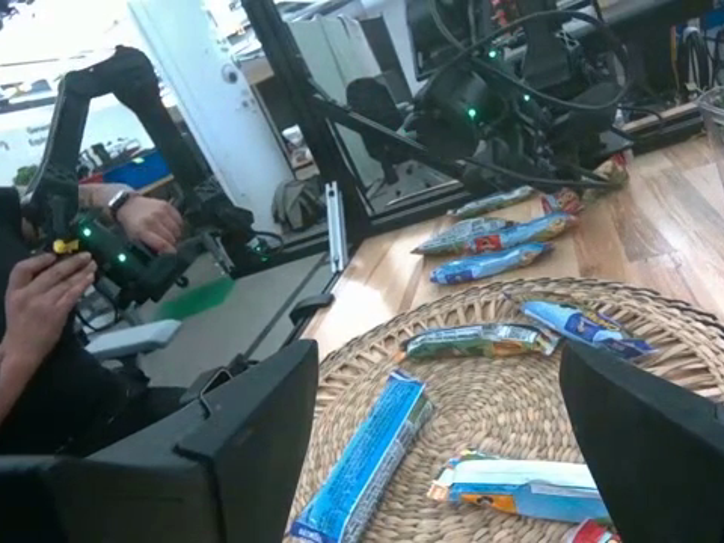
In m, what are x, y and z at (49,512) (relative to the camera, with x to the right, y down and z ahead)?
(-0.023, 0.017, 0.037)

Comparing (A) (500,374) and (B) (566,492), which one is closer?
(B) (566,492)

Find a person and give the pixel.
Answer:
(0, 332)

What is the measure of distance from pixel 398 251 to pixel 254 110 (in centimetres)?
317.1

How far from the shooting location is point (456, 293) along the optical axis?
49.6 cm

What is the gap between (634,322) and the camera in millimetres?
350

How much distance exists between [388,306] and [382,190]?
1.114ft

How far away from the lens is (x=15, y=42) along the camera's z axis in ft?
10.630

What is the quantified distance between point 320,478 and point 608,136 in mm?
587

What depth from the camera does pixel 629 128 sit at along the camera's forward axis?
2.294 feet

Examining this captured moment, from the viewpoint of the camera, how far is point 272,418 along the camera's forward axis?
0.251 ft

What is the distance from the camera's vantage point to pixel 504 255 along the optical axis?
1.691ft

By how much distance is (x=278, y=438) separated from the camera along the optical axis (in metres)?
0.079

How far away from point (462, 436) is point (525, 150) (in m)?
0.307

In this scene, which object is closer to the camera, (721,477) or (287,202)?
(721,477)

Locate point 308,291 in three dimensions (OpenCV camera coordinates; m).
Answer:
(-0.074, 0.029, 0.701)

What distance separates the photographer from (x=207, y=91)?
337.0cm

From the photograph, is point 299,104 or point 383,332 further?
point 299,104
